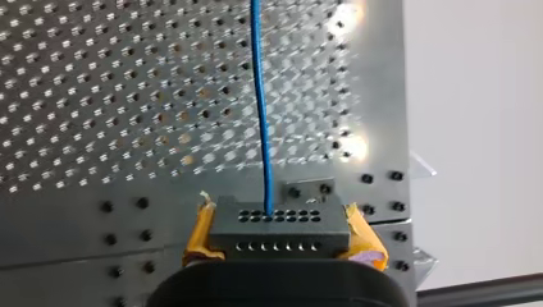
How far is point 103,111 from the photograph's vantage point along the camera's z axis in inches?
13.54

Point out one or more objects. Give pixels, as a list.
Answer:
- thin blue cable [260, 104]
- grey block connector [279, 224]

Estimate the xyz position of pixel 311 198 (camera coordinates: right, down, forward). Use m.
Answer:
(0.037, 0.033, 0.363)

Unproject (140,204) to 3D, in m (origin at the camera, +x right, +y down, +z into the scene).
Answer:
(-0.121, 0.036, 0.352)

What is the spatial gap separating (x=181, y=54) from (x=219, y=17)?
4.8cm

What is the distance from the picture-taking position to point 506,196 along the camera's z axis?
42.1 cm

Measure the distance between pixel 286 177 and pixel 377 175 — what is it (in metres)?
0.09

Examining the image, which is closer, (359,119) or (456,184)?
(359,119)

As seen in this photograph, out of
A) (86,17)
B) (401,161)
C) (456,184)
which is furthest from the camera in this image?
(456,184)

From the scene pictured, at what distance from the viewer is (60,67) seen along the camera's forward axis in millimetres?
335

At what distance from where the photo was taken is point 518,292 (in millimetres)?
435

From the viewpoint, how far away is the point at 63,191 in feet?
1.13

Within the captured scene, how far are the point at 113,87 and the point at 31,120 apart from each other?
0.249ft

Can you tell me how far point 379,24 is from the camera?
0.36m

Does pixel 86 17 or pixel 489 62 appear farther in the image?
pixel 489 62

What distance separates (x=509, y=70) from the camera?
1.319ft

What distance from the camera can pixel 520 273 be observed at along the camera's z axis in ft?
1.46

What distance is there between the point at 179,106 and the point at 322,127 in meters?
0.13
